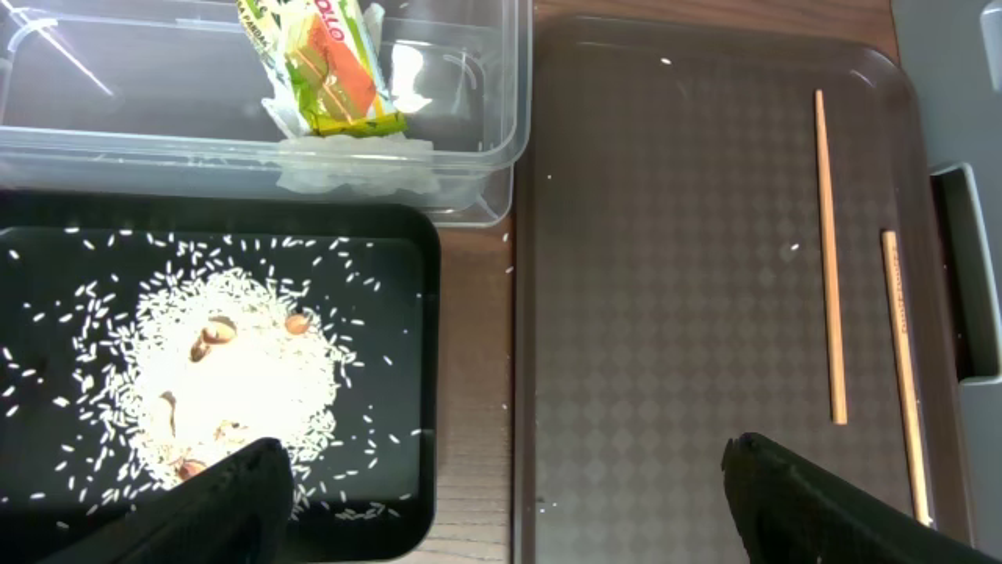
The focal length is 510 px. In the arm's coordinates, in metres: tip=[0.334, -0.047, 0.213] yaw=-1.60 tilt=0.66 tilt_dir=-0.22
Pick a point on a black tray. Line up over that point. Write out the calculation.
Black tray: at (54, 265)
Spot straight below the gripper: (449, 405)
Gap right in the picture ≈ -0.230 m
Gap up in the picture ≈ 0.078 m
Picture right, in the arm's axes = (cos(yaw), sin(yaw)) = (cos(-1.60), sin(-1.60)) = (-0.029, -1.000)
Picture up, in the arm's axes = (-sin(yaw), cos(yaw)) = (1.000, -0.029)
Move = gap right * picture right + gap up * picture up = -0.230 * (-0.029, -1.000) + 0.078 * (1.000, -0.029) = (0.085, 0.228) m
Goal = tip + move = (0.334, -0.047) + (0.085, 0.228) = (0.419, 0.181) m
Length of the move = sqrt(0.085^2 + 0.228^2) = 0.243 m
Lined up to begin with (within 0.02 m)? 0.243 >= 0.02, so no
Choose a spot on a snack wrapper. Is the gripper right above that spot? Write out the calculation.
Snack wrapper: at (307, 33)
Spot straight below the gripper: (449, 405)
Gap right in the picture ≈ -0.078 m
Gap up in the picture ≈ 0.184 m
Picture right, in the arm's axes = (cos(yaw), sin(yaw)) = (cos(-1.60), sin(-1.60)) = (-0.029, -1.000)
Picture up, in the arm's axes = (-sin(yaw), cos(yaw)) = (1.000, -0.029)
Move = gap right * picture right + gap up * picture up = -0.078 * (-0.029, -1.000) + 0.184 * (1.000, -0.029) = (0.186, 0.073) m
Goal = tip + move = (0.334, -0.047) + (0.186, 0.073) = (0.520, 0.026) m
Length of the move = sqrt(0.186^2 + 0.073^2) = 0.200 m
Lined up (within 0.02 m)? 0.200 >= 0.02, so no
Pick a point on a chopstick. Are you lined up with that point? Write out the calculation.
Chopstick: at (888, 237)
Spot straight below the gripper: (449, 405)
Gap right in the picture ≈ 0.309 m
Gap up in the picture ≈ 0.117 m
Picture right, in the arm's axes = (cos(yaw), sin(yaw)) = (cos(-1.60), sin(-1.60)) = (-0.029, -1.000)
Picture up, in the arm's axes = (-sin(yaw), cos(yaw)) = (1.000, -0.029)
Move = gap right * picture right + gap up * picture up = 0.309 * (-0.029, -1.000) + 0.117 * (1.000, -0.029) = (0.108, -0.312) m
Goal = tip + move = (0.334, -0.047) + (0.108, -0.312) = (0.442, -0.359) m
Length of the move = sqrt(0.108^2 + (-0.312)^2) = 0.330 m
Lined up (within 0.02 m)? 0.330 >= 0.02, so no
